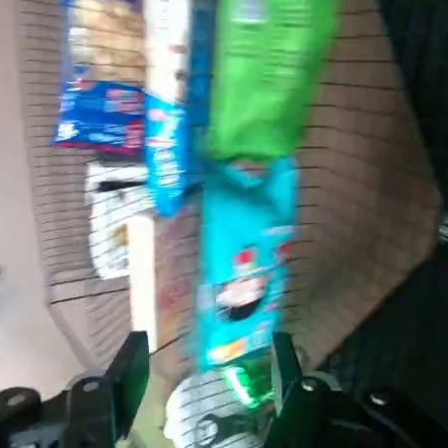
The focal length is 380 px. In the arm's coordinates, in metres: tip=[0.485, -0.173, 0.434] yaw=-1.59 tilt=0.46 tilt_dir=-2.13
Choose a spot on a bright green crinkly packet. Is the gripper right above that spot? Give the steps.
Bright green crinkly packet: pixel (276, 21)
Spot straight below the gripper: (108, 160)
Error right in the image ≈ 0.048 m
Error up in the image ≈ 0.126 m
Image right, in the arm's axes = (cos(yaw), sin(yaw)) = (cos(-1.59), sin(-1.59)) = (-0.019, -1.000)
Image up, in the arm's axes = (-sin(yaw), cos(yaw)) = (1.000, -0.019)
Move = error right × image right + error up × image up = 0.048 × (-0.019, -1.000) + 0.126 × (1.000, -0.019) = (0.125, -0.050) m
Goal = tip + move = (0.485, -0.173) + (0.125, -0.050) = (0.610, -0.223) m
Length of the move = √(0.125² + (-0.050)²) = 0.135 m
Lined up (within 0.02 m)? 0.135 ≥ 0.02, so no
